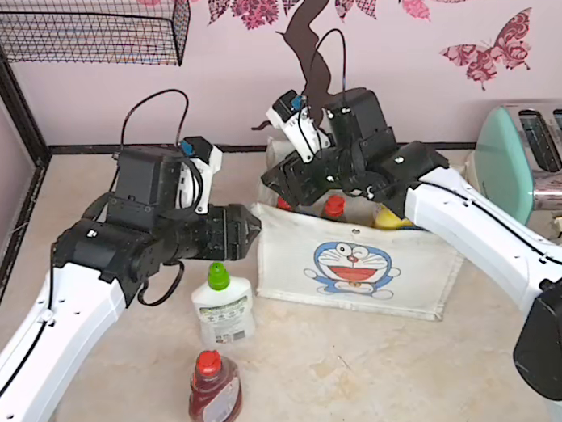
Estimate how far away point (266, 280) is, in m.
0.98
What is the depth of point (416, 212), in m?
0.65
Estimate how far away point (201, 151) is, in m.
0.70
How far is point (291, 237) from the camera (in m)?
0.86
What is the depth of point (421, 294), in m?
0.95
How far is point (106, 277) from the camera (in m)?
0.52
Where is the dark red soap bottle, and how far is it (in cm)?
(215, 395), 77.4 cm
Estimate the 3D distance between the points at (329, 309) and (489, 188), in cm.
38.1
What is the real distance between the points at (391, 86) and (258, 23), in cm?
30.3
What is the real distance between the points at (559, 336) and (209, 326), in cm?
53.0
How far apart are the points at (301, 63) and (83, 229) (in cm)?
69.5
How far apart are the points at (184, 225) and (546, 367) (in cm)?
39.8
